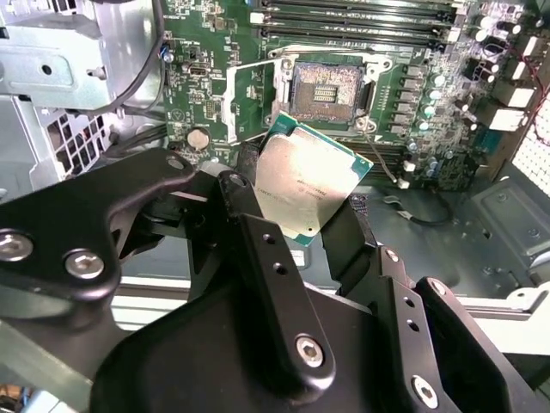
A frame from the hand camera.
**Question:** Verify: the spot at (195, 129) has smaller depth from the camera than the spot at (422, 260). Return a boolean.
**Answer:** false

**Question:** How far is the cpu cover at (229, 120) located from the spot at (374, 52)?
**Answer:** ~0.130 meters

**Question:** Looking at this photo, is the cpu cover at (229, 120) farther from the camera than the spot at (198, 144)? Return a boolean.
**Answer:** false

**Question:** Please determine how far apart the spot at (198, 144) and the spot at (505, 89) are.
**Answer:** ~0.267 meters

**Question:** For this photo, is the spot at (75, 368) or the spot at (505, 89) closer to the camera?
**Answer:** the spot at (75, 368)

**Question:** Now determine: the spot at (374, 52) or the spot at (285, 344), which is farther from the camera?
**Answer:** the spot at (374, 52)

